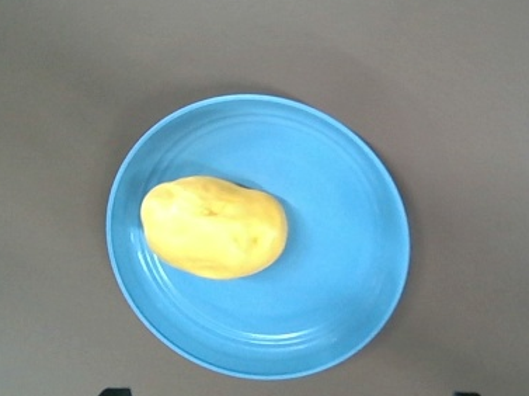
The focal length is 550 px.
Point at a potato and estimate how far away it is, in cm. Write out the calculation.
Pixel: (215, 228)
Endpoints: (140, 206), (284, 250)
Apparent size = sqrt((284 - 140)^2 + (250 - 206)^2) = 151 px
Actual size: about 9.1 cm
Distance from the camera = focal length * actual size / apparent size = 550 * 9.1 / 151 = 33.1 cm
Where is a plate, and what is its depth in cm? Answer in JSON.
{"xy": [336, 252], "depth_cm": 36.5}
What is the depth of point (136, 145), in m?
0.334
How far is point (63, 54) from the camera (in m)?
0.348
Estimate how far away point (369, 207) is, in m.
0.352
